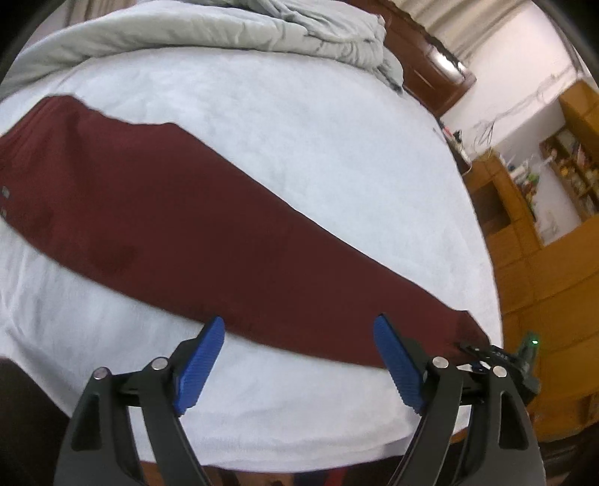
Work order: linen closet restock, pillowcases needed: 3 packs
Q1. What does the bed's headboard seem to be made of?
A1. Dark, polished wood

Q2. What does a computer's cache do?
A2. It keeps frequently used data close at hand so it can be accessed faster.

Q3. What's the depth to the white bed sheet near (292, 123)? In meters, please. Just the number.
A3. 0.403

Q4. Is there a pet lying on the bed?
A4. No, there isn't.

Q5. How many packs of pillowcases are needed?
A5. 3 packs

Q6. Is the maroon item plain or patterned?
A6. The maroon item is a plain, solid colour.

